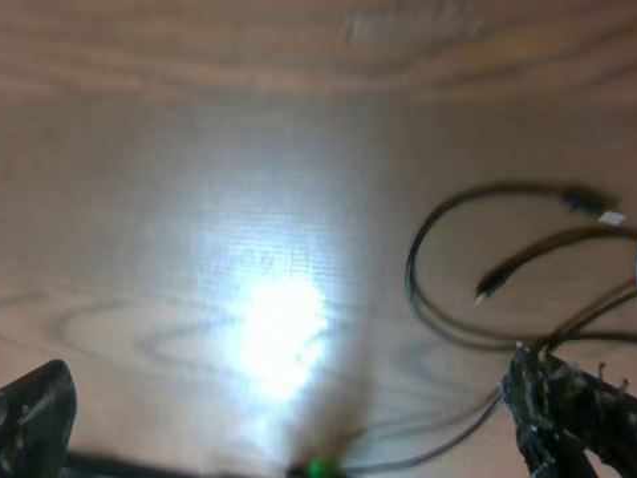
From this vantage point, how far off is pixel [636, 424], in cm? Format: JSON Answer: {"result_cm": 6.8}
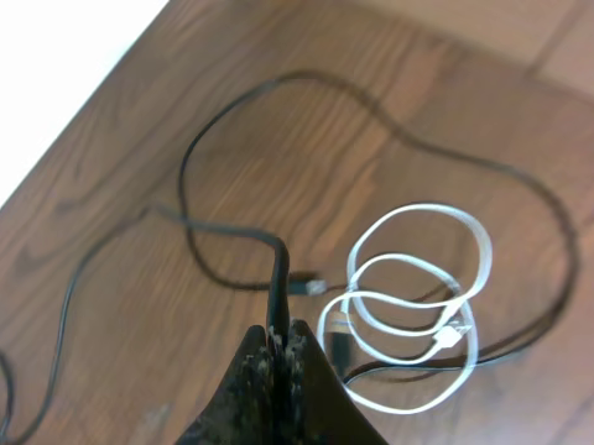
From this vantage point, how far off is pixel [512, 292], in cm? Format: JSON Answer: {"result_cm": 35.3}
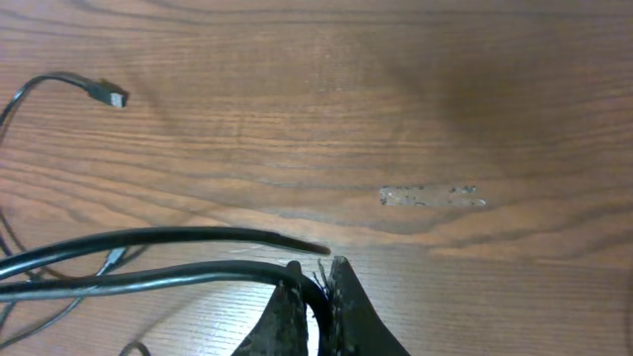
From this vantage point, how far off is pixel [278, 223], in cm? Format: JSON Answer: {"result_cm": 28.0}
